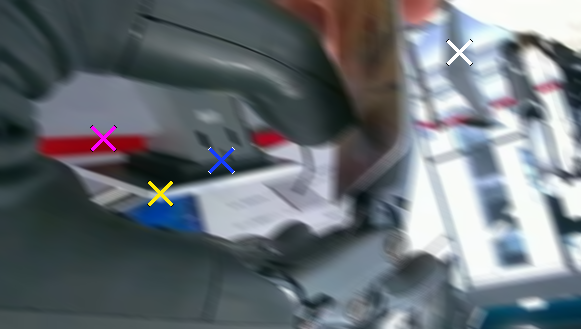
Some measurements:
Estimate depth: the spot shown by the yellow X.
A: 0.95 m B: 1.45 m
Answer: A: 0.95 m
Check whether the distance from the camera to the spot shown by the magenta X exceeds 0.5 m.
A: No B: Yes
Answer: B: Yes
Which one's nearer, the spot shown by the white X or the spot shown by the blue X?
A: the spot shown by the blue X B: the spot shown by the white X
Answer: A: the spot shown by the blue X
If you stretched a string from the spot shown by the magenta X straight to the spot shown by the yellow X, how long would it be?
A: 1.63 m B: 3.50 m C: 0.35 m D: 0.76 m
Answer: C: 0.35 m
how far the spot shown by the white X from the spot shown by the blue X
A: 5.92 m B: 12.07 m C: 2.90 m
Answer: C: 2.90 m
